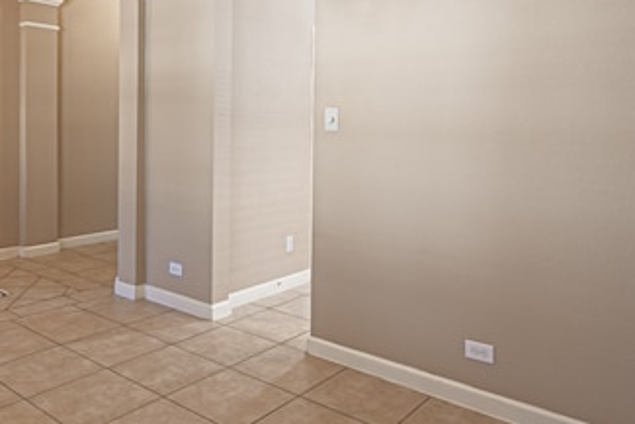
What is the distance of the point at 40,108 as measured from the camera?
5.31 m

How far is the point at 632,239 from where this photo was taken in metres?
2.52

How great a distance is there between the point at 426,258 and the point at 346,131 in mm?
806

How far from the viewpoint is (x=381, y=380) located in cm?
324

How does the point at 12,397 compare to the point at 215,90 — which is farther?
the point at 215,90

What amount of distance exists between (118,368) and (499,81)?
253 cm

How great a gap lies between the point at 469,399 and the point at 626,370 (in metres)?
0.70

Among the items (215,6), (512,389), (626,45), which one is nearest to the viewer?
(626,45)

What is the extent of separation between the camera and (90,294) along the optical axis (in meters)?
4.37

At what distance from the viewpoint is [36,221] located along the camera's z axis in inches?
214

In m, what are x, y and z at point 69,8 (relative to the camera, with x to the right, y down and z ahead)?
(-2.73, -2.23, 5.45)

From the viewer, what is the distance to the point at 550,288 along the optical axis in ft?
8.90

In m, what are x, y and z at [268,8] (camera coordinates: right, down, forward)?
(-0.39, -1.58, 4.05)

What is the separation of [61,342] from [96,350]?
28 cm

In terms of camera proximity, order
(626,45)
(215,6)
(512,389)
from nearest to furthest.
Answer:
(626,45) < (512,389) < (215,6)

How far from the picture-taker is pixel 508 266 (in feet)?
9.16

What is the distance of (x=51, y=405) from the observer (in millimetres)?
2684

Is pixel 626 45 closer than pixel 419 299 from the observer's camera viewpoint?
Yes

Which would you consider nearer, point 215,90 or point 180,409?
point 180,409

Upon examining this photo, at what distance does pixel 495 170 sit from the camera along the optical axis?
2755mm

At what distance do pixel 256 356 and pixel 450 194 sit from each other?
151 centimetres

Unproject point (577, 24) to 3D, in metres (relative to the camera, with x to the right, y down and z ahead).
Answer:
(1.10, -0.82, 2.47)

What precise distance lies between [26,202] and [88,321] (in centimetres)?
227
